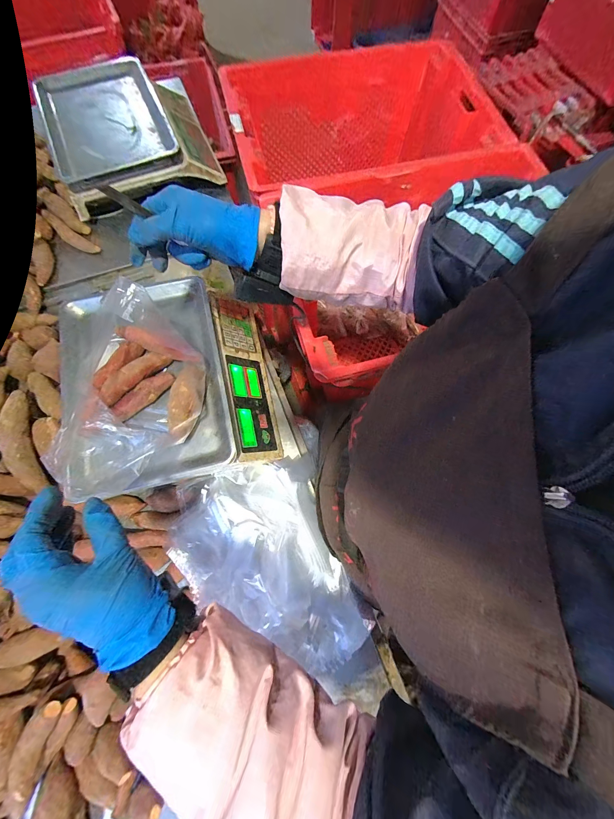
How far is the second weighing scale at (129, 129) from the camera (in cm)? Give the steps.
Edge pixels: (49, 154), (195, 114)
Actual size ≈ 33.3 cm
Size in pixels = √((195 − 49)² + (154 − 114)²) = 151 px
Focal length ≈ 280 px
Depth = focal length × actual size ÷ size in pixels = 280 × 33.3 ÷ 151 = 61.7 cm
